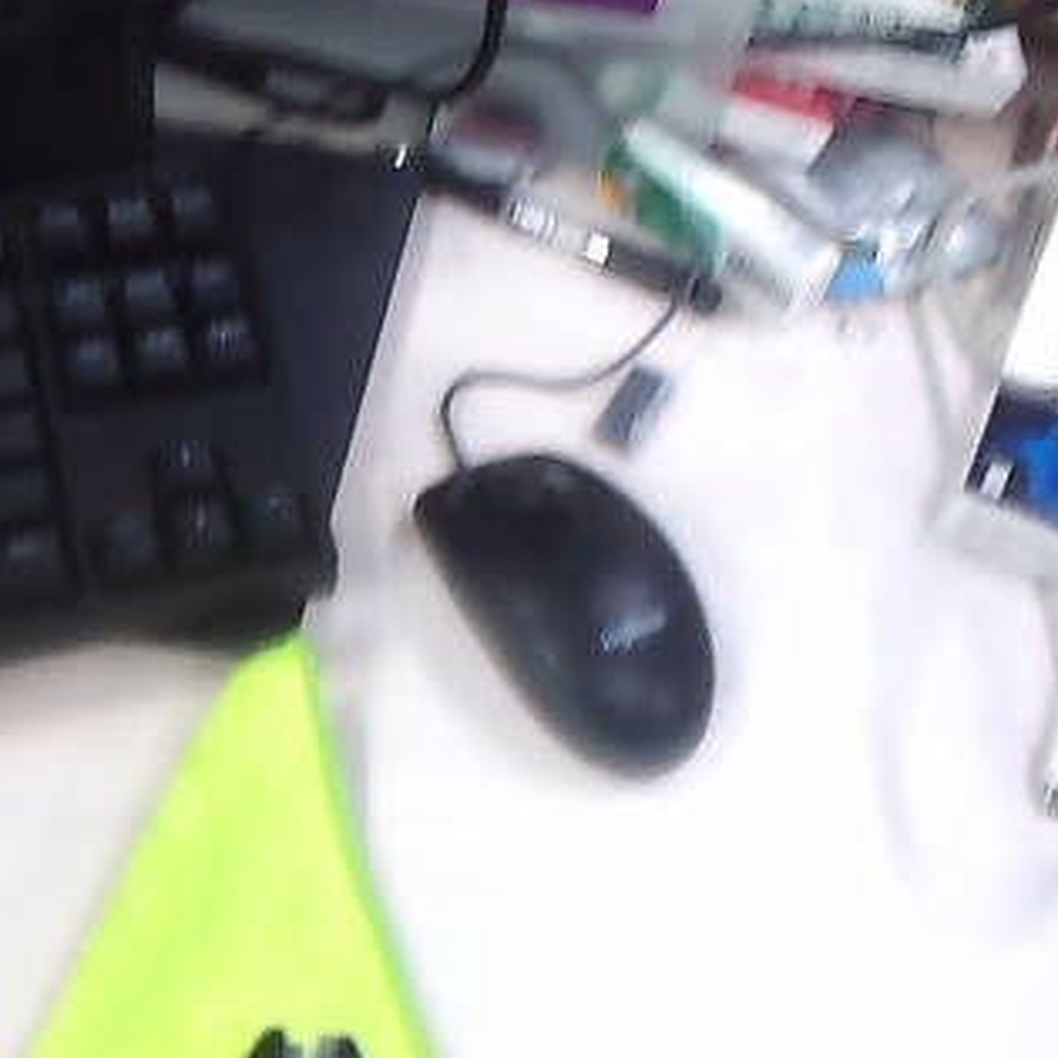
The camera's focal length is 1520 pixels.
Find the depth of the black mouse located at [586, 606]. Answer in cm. Around 41.4 cm
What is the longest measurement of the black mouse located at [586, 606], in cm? Around 10.1 cm
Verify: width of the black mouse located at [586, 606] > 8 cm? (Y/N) N
